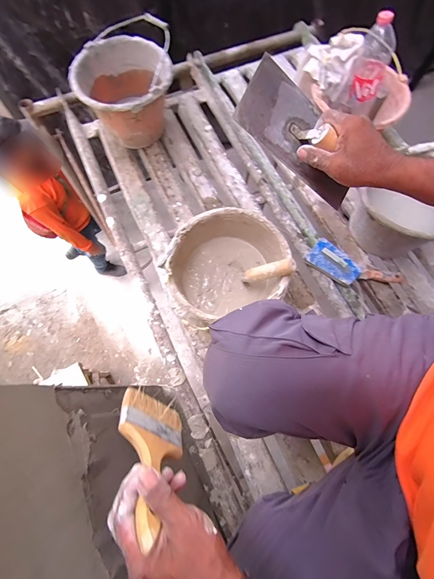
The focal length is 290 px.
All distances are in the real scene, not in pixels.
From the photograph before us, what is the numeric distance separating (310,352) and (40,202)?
5.550 ft

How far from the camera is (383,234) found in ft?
2.463

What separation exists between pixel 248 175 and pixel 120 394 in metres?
1.026

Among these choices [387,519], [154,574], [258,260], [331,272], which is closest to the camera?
[154,574]

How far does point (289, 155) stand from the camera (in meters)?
0.451

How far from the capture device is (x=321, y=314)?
805mm

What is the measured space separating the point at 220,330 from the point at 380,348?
19.4 cm

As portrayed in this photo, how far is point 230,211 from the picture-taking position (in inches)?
26.80

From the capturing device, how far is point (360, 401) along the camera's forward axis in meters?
0.328

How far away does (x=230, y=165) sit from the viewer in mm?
969

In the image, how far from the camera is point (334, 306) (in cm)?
82.9

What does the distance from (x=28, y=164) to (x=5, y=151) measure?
0.119 meters

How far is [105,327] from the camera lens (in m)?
2.635

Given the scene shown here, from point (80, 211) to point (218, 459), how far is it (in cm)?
169.7

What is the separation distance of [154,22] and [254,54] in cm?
55.5

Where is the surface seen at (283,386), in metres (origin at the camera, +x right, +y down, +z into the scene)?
(0.074, 0.109, 0.322)

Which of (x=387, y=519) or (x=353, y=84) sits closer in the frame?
(x=387, y=519)

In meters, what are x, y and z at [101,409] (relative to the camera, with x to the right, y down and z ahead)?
(-0.390, 0.405, 0.976)

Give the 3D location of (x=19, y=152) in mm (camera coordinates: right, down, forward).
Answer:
(-986, -684, 1436)

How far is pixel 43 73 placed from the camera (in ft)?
6.570

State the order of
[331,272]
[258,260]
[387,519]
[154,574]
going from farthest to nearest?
[331,272] > [258,260] > [387,519] > [154,574]

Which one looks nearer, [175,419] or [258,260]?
[175,419]

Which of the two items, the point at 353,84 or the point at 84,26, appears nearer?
the point at 353,84
